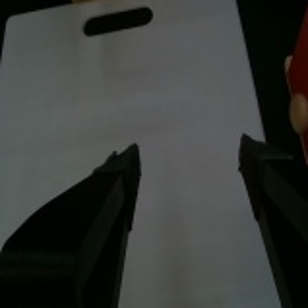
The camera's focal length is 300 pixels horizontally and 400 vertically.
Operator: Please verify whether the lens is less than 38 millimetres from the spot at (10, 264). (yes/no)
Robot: no
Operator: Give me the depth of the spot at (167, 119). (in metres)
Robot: 0.288
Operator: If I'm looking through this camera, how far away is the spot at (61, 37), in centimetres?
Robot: 33.8
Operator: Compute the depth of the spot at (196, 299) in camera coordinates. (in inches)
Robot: 9.4
